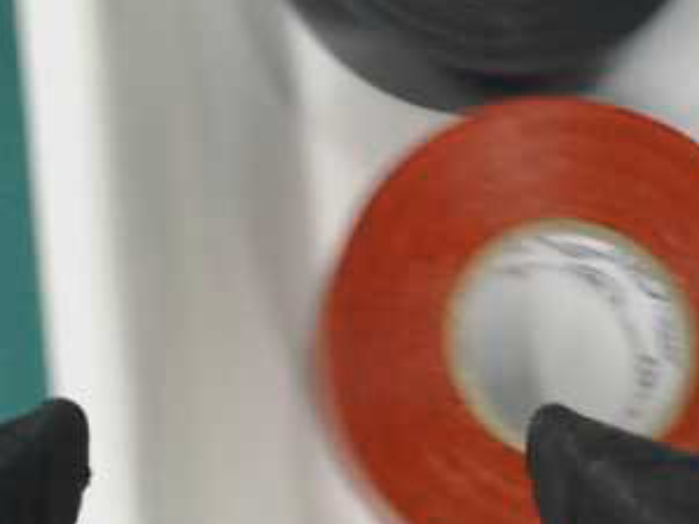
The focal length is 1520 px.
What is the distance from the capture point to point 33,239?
23.7 cm

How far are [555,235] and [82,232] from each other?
7.3 cm

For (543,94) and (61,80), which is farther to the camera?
(543,94)

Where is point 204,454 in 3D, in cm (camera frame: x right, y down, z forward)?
(-2.2, 2.9, 22.4)

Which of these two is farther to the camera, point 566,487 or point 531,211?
point 531,211

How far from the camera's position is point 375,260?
0.222m

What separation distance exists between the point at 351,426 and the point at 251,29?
0.071 meters

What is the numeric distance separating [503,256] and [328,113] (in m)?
0.040

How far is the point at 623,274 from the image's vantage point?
0.234 metres

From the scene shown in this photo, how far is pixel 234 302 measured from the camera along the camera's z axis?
23.5cm

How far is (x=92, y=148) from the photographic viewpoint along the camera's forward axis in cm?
19.7

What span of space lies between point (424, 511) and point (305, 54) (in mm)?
79

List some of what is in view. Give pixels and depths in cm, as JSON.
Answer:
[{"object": "orange-red roll", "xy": [564, 333], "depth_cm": 24.2}]

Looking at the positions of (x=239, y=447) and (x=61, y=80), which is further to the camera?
(x=239, y=447)

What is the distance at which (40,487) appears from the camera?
0.135 m

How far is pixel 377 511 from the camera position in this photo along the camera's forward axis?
0.221 meters

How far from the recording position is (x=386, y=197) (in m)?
0.223

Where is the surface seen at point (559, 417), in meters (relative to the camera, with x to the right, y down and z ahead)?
(0.020, 0.015, 0.145)
